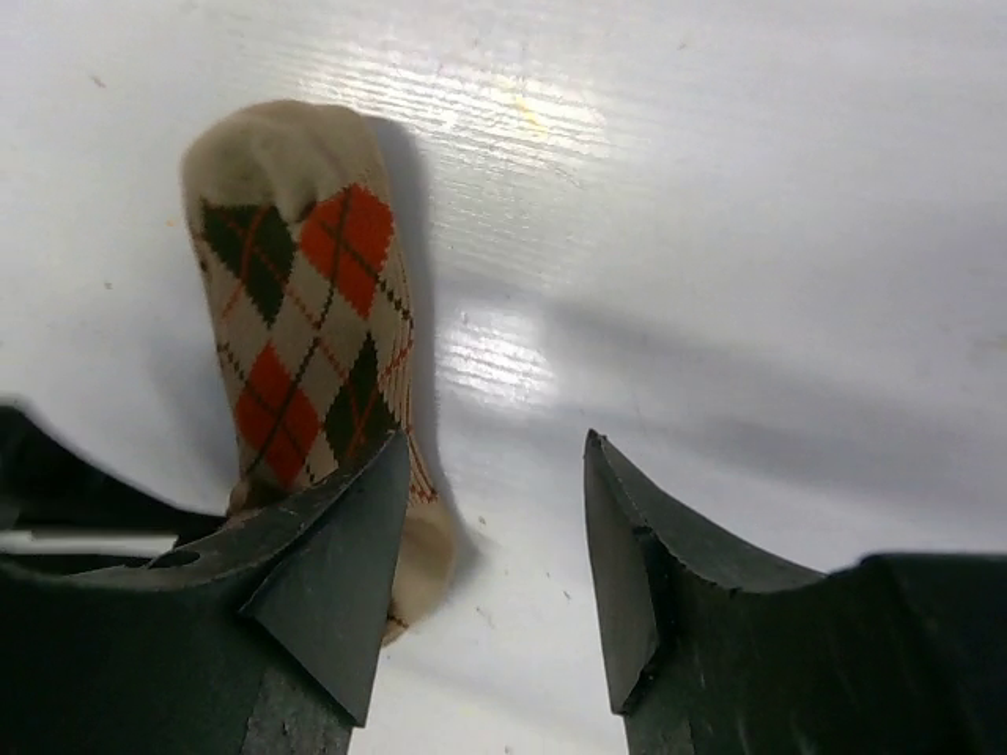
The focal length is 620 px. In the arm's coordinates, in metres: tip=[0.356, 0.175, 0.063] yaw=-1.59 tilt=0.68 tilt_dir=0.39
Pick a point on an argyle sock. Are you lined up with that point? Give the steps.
Argyle sock: at (285, 181)
Where the gripper would land if it went straight down: (555, 388)
Error right in the image ≈ -0.082 m
Error up in the image ≈ 0.064 m
Image right, in the arm's axes = (cos(yaw), sin(yaw)) = (cos(-1.59), sin(-1.59)) = (-0.019, -1.000)
Image up, in the arm's axes = (-sin(yaw), cos(yaw)) = (1.000, -0.019)
Move = error right · image right + error up · image up = -0.082 · (-0.019, -1.000) + 0.064 · (1.000, -0.019) = (0.066, 0.081) m
Goal = tip + move = (0.356, 0.175) + (0.066, 0.081) = (0.422, 0.256) m
Length of the move = √(0.066² + 0.081²) = 0.104 m
Lined up (within 0.02 m)? 0.104 ≥ 0.02, so no
